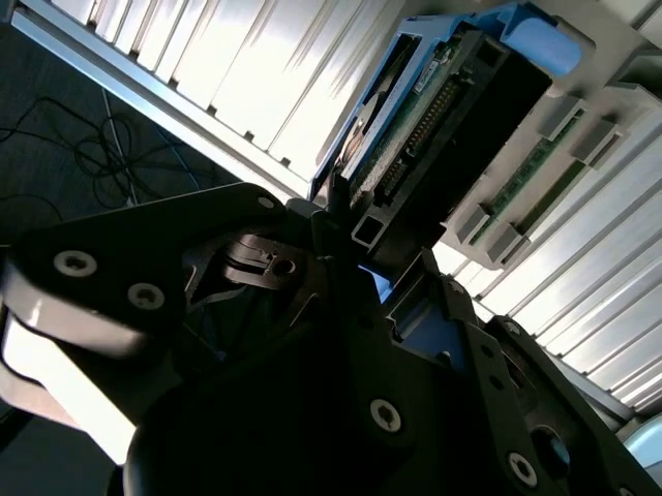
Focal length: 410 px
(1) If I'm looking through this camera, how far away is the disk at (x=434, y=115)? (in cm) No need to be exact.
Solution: about 12 centimeters
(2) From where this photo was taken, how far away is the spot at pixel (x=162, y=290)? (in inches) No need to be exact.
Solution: about 3 inches
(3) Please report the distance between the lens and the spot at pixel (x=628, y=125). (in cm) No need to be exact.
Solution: about 32 centimeters
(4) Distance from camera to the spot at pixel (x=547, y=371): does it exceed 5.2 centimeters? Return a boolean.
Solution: true
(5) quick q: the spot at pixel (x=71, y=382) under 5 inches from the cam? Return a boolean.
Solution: true
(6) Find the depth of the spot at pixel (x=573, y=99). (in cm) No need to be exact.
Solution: about 31 centimeters
